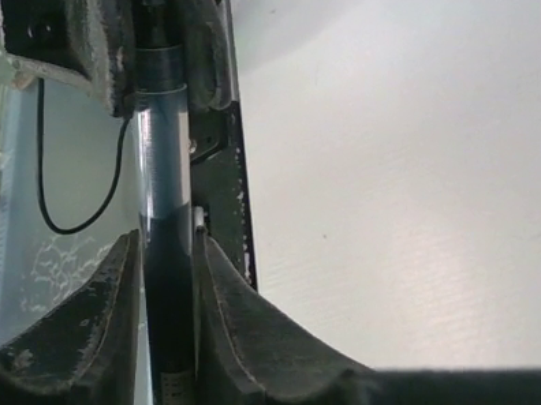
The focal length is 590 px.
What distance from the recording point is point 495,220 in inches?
13.67

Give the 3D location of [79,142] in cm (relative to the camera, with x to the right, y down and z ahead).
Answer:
(-24.0, -7.6, 71.3)

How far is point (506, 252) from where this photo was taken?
33.8 centimetres

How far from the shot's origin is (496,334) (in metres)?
0.332

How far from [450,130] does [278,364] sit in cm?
32.8

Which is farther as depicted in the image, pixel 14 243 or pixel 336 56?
pixel 14 243

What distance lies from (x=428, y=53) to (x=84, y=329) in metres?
0.364

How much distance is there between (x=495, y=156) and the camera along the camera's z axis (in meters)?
0.356

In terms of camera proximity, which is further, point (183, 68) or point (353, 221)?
point (353, 221)

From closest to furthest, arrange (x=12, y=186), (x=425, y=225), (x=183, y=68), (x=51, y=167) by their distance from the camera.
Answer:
1. (x=183, y=68)
2. (x=425, y=225)
3. (x=51, y=167)
4. (x=12, y=186)

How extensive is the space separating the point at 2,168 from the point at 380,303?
71.1 centimetres

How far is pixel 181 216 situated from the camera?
0.349ft

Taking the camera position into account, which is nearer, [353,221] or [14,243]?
[353,221]

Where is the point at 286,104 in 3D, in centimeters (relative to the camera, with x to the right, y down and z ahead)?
(1.1, -8.0, 48.2)

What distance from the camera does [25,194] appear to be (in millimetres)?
795

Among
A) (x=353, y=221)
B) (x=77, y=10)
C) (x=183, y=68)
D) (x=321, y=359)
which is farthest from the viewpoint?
(x=353, y=221)

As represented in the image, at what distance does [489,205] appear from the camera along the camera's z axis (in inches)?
13.80

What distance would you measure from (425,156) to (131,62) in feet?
1.025

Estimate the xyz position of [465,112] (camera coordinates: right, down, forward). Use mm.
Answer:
(114, -55, 375)

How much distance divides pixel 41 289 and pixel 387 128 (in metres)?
0.474

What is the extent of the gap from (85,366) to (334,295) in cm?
34.5

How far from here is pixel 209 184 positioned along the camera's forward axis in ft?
1.703

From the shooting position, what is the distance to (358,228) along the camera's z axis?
1.329ft
